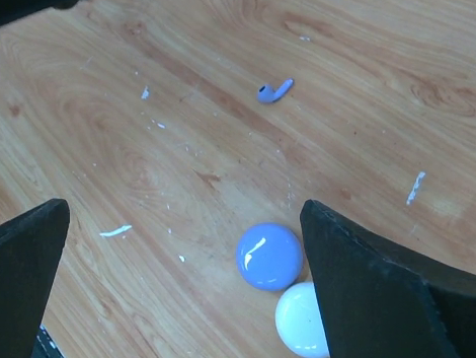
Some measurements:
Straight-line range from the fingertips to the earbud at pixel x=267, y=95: twenty-one centimetres.
